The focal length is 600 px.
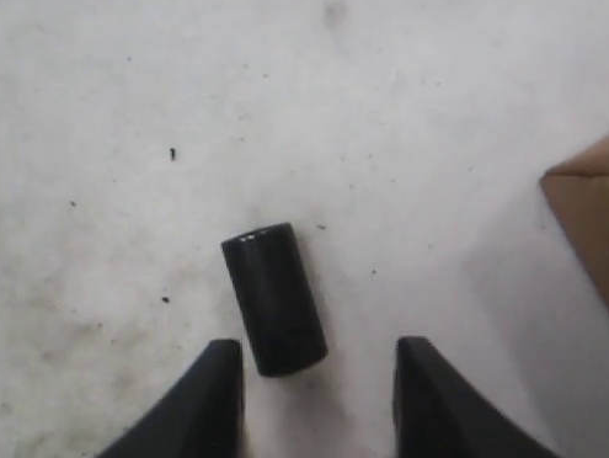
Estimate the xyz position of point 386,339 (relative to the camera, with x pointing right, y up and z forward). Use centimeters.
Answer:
(2.2, -3.0, 16.2)

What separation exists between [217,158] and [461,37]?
0.239ft

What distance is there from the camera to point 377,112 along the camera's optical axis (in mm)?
159

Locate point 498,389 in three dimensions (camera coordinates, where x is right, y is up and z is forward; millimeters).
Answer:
(53, -43, 164)

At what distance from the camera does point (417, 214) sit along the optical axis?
0.528 feet

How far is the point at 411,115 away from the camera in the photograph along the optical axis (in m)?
0.160

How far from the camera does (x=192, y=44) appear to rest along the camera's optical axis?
6.16 inches

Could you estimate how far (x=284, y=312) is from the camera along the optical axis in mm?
142

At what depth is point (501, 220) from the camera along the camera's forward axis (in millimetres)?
162

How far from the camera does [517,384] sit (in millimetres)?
164

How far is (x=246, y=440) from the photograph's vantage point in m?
0.161

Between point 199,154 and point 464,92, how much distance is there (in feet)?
0.237

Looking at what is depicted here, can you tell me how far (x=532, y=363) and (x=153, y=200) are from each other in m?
0.110

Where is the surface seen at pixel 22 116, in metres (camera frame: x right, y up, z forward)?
(-0.071, 0.029, 0.155)

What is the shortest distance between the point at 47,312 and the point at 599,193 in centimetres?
13.5

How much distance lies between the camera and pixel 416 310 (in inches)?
6.37

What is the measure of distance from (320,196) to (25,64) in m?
0.082
